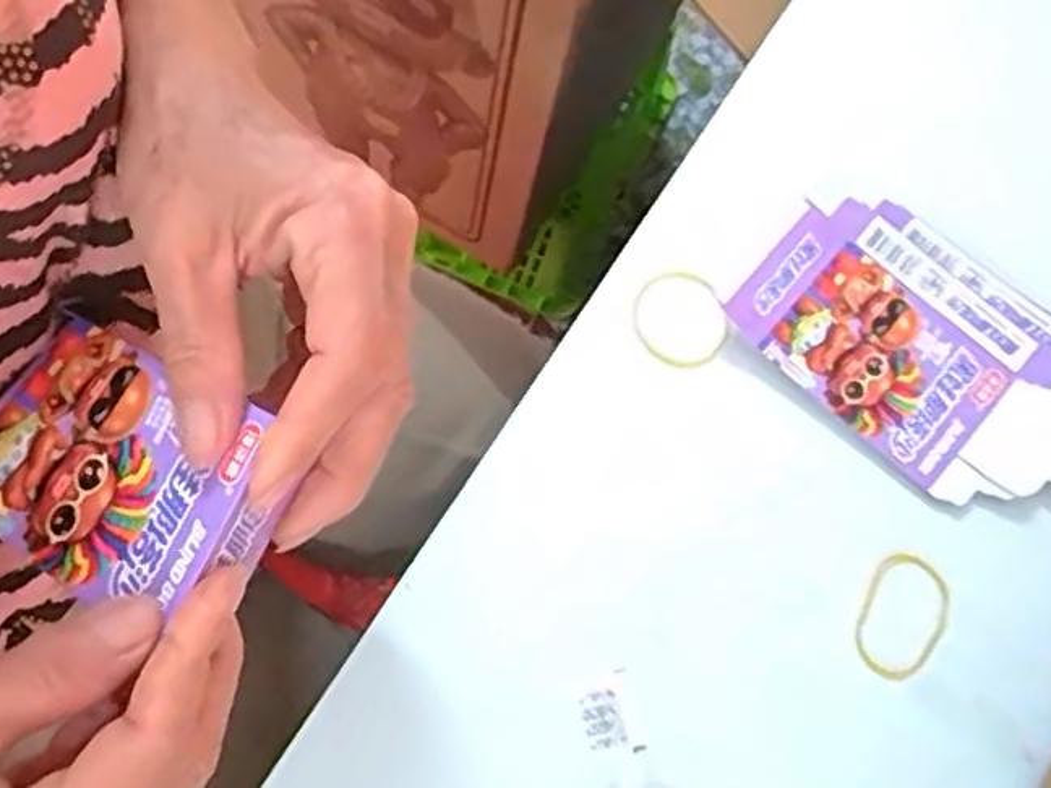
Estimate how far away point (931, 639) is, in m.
0.377
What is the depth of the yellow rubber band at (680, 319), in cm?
41.2
